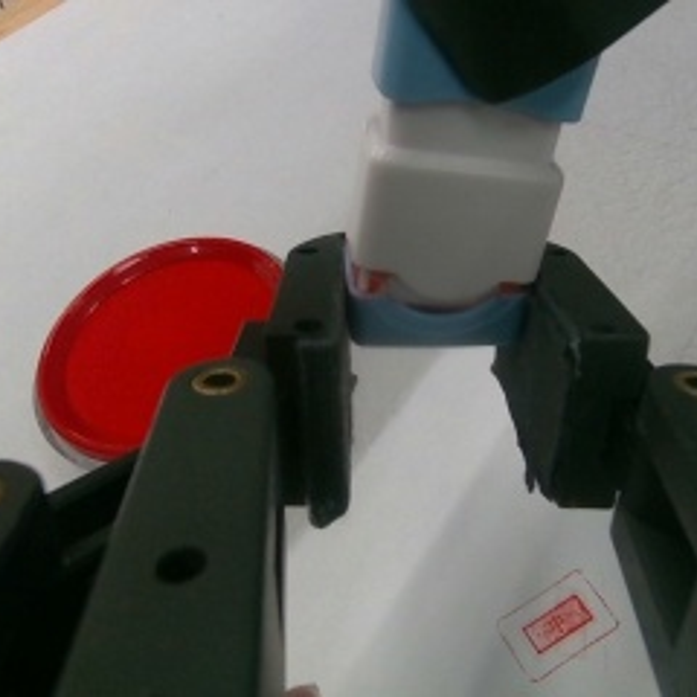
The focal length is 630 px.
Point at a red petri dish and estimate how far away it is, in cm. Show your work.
Pixel: (155, 320)
Opposite edges: (47, 432), (238, 241)
Apparent size = √((238 - 47)² + (432 - 241)²) = 270 px
Actual size ≈ 7.4 cm
Distance = focal length · actual size / apparent size = 630 · 7.4 / 270 = 17.3 cm
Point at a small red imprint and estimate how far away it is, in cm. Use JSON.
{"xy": [570, 617], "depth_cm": 13.0}
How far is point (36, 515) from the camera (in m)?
0.061
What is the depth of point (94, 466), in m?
0.164
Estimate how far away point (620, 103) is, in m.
0.227
